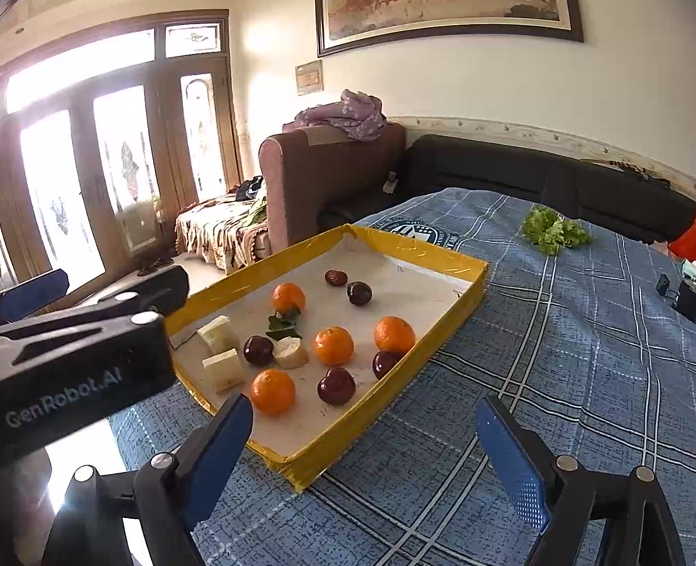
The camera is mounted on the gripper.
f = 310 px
[request] What is the distance between the camera and the blue plaid cloth at (544,366) in centimeters? Tell me briefly.
[reply] Looks like 24.2 centimetres.
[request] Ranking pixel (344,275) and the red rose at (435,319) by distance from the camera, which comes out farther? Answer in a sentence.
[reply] I don't see a red rose.
